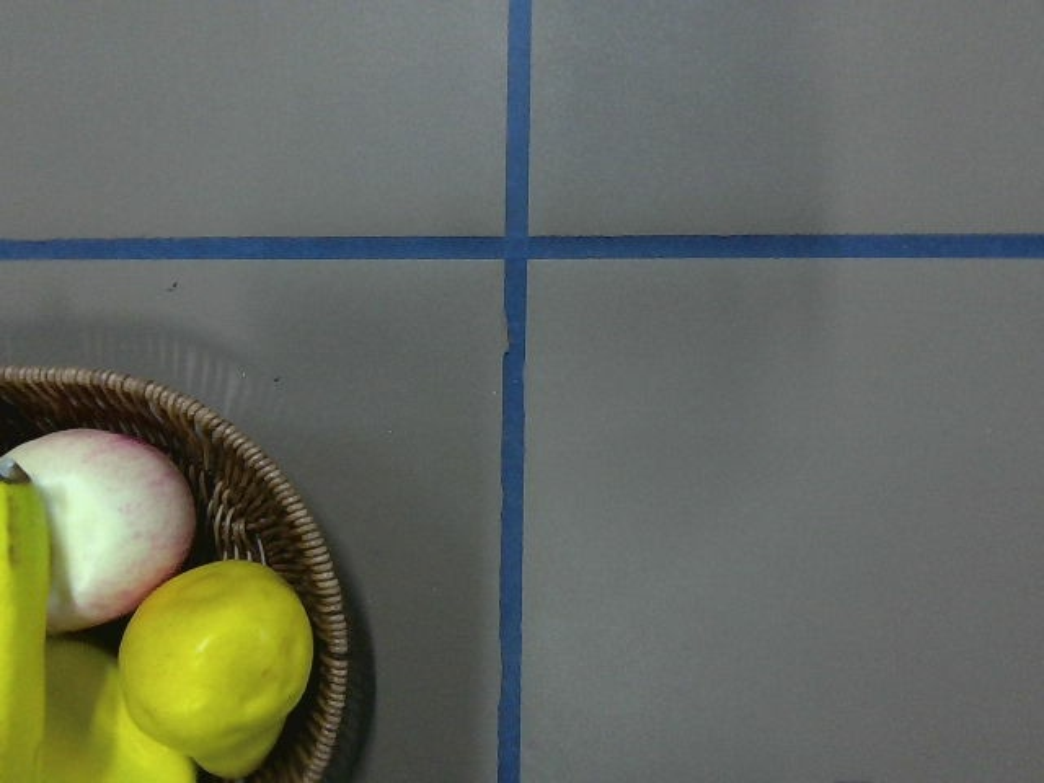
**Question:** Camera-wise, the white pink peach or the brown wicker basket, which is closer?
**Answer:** The white pink peach.

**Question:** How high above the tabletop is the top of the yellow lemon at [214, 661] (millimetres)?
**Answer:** Roughly 84 mm.

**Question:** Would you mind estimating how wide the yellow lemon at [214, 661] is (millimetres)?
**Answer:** Roughly 69 mm.

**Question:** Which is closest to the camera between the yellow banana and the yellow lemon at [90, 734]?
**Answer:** The yellow banana.

